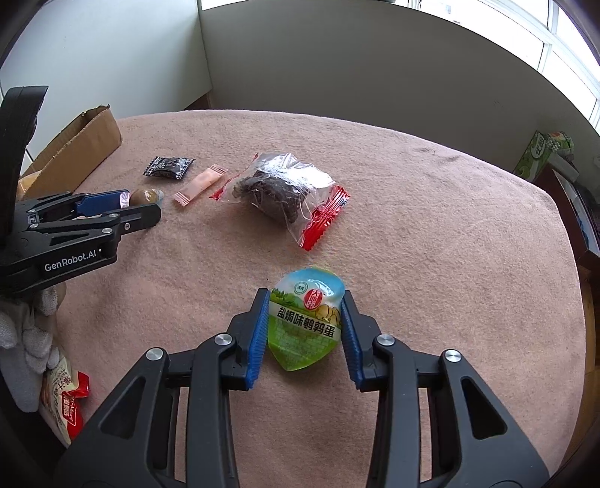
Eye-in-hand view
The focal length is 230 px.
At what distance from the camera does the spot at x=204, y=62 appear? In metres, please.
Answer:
0.558 m.
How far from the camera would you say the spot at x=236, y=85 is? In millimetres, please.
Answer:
628 mm.
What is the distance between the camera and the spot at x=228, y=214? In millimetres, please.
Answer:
160 mm.
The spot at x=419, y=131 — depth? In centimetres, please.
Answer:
58.7 cm.
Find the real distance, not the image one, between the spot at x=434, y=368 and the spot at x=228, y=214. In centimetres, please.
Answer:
15.3 cm.
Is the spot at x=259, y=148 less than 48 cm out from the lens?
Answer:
Yes.
